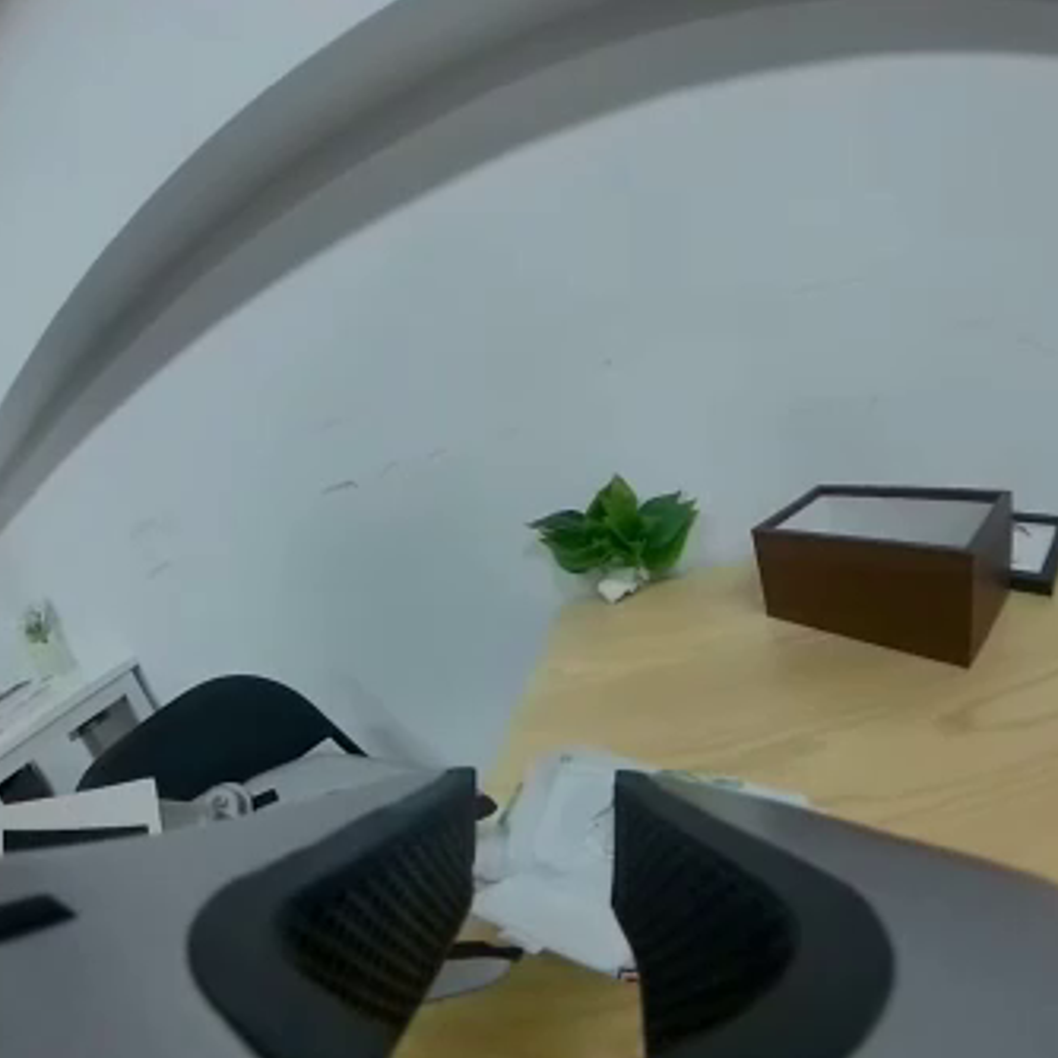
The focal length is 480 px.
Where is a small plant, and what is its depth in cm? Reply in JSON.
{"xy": [616, 527], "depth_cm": 58.9}
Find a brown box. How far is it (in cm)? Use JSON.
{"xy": [885, 565], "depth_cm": 33.2}
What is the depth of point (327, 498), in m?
0.757
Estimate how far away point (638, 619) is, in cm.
56.5
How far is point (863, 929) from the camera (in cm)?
4.5
